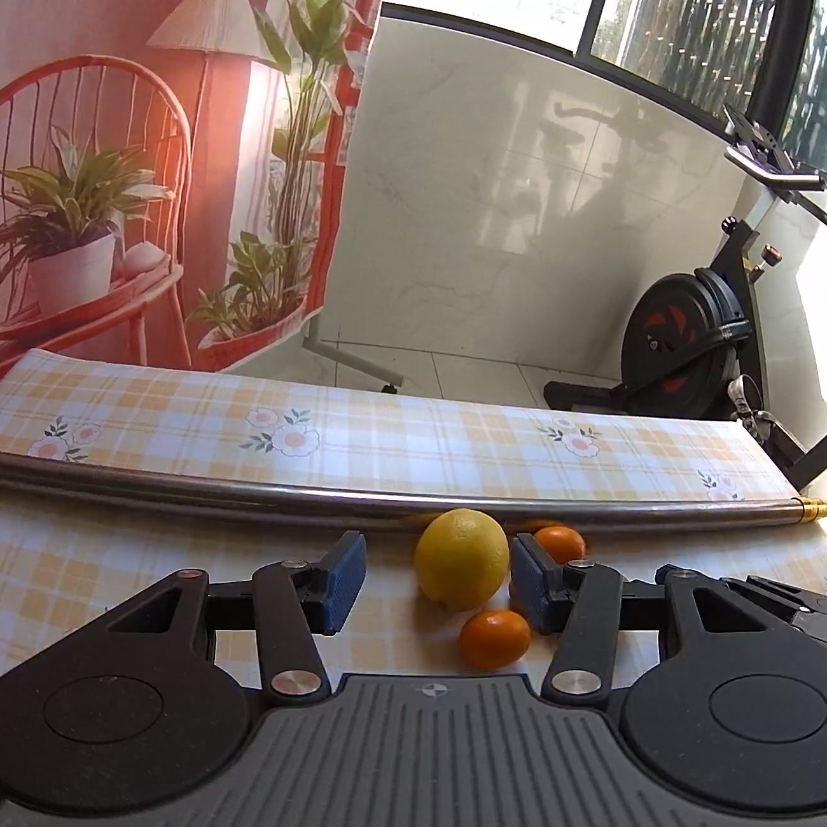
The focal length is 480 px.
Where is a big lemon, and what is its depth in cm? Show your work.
Location: (461, 560)
Endpoints: (431, 601), (492, 517)
Size in the image = √((492 − 431)² + (601 − 517)²) = 104 px
Actual size ≈ 6.1 cm
Depth = focal length × actual size ÷ size in the image = 480 × 6.1 ÷ 104 = 28.2 cm
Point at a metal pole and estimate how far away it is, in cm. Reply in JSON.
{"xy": [382, 497], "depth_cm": 30.4}
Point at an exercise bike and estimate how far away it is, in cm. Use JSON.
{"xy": [687, 344], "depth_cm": 112.3}
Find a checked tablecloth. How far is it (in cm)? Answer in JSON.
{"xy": [127, 573], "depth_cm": 23.7}
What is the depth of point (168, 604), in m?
0.083
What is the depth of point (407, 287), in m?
1.346
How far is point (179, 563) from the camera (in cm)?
25.5
